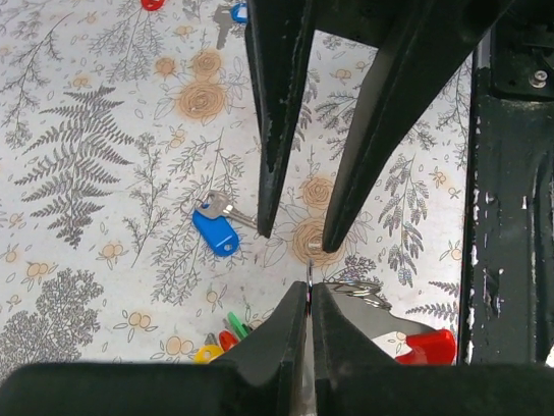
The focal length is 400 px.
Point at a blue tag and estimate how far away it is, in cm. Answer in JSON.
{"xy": [218, 234], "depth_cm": 30.3}
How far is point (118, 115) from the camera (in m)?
0.350
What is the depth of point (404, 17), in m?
0.095
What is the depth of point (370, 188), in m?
0.116
